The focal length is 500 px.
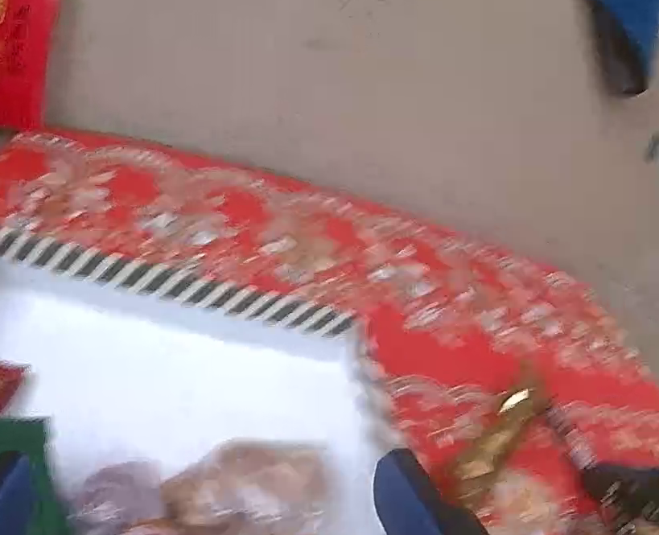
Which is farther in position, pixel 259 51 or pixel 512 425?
pixel 259 51

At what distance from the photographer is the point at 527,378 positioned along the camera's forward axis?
13.64 inches

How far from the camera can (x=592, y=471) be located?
1.045 feet

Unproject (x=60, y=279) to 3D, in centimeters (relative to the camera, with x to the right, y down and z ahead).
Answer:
(-14.6, 0.5, 24.3)

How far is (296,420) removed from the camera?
25.2 centimetres

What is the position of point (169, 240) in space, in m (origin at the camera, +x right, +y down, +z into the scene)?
(-0.118, -0.021, 0.355)

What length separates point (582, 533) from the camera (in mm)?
278

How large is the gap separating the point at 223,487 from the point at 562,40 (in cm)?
65.8

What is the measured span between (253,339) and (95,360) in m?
0.092

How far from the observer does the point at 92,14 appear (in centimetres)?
42.5

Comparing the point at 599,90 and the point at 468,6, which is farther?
the point at 599,90

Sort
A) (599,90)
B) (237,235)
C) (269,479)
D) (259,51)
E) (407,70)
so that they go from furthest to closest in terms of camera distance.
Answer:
(599,90) > (407,70) > (259,51) > (237,235) > (269,479)

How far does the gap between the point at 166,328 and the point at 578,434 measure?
35.2 cm

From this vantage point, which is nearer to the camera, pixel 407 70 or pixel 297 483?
pixel 297 483

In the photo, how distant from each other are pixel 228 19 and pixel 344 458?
0.438 m

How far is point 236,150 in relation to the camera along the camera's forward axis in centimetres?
54.9

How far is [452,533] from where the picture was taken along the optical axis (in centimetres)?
8.2

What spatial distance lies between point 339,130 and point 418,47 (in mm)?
140

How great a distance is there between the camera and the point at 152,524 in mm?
136

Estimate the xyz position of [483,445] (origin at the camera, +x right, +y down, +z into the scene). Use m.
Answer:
(0.093, 0.097, 0.263)

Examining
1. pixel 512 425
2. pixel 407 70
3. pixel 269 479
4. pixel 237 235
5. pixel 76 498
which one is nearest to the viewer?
pixel 76 498

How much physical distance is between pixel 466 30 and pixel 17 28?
49.6 centimetres

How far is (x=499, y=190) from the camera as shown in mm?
660
